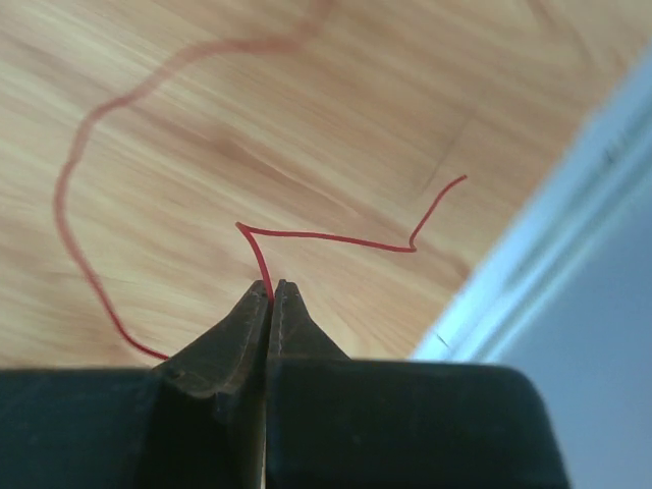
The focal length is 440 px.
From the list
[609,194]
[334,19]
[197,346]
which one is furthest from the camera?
[609,194]

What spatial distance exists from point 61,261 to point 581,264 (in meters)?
0.298

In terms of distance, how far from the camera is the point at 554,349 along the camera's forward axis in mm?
282

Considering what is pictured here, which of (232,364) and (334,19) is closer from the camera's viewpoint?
(232,364)

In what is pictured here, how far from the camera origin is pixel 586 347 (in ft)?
0.906

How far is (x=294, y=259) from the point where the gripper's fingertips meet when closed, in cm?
8.8

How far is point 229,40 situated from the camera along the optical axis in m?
0.190

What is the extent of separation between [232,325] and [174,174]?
5.36 inches

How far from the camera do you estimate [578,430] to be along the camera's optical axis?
286mm

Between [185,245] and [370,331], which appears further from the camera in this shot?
[370,331]

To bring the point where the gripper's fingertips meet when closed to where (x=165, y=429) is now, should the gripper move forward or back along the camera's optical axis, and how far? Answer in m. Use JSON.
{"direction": "back", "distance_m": 0.106}

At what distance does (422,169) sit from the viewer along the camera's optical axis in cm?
21.8

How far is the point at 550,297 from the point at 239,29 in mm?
233

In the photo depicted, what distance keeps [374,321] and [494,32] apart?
0.155 m

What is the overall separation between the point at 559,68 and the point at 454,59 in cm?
4.7

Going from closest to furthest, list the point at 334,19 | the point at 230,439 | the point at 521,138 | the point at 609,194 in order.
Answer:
the point at 230,439
the point at 334,19
the point at 521,138
the point at 609,194

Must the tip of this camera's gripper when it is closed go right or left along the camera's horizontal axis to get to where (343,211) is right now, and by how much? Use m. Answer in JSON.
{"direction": "right", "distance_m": 0.028}

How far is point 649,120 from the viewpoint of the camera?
0.232 metres

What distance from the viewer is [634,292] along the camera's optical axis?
262 millimetres

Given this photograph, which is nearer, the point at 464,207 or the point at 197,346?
the point at 197,346

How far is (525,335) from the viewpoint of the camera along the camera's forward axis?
0.286m

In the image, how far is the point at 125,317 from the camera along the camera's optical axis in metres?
0.246

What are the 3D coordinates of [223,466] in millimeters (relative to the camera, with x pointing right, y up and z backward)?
(-15, -32, -62)

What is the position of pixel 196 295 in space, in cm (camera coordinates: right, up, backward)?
(-7.4, -2.9, -24.2)

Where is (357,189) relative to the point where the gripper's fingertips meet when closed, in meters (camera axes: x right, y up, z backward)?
(0.035, 0.044, -0.073)

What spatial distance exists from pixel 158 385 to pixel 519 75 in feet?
0.699

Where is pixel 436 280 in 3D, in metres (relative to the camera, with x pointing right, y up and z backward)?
(0.060, -0.020, -0.244)
